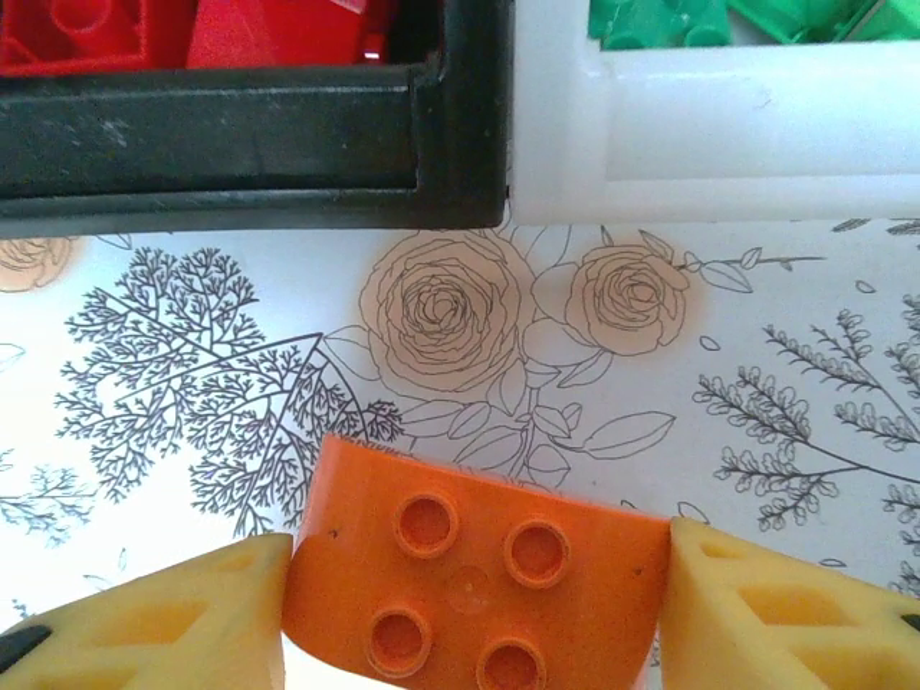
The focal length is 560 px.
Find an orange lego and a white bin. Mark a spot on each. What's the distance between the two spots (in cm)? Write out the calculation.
Orange lego: pixel (475, 574), depth ≈ 8.0 cm
White bin: pixel (719, 144), depth ≈ 9.2 cm
Gap across the image ≈ 7.7 cm
Depth gap = 9.2 - 8.0 = 1.2 cm
Straight-line distance = sqrt(gap across the image^2 + depth gap^2) = sqrt(7.7^2 + 1.2^2) = 7.8 cm
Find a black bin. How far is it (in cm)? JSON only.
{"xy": [245, 144], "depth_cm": 9.6}
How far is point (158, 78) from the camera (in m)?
0.093
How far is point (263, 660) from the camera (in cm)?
7.7
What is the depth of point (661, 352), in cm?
12.4
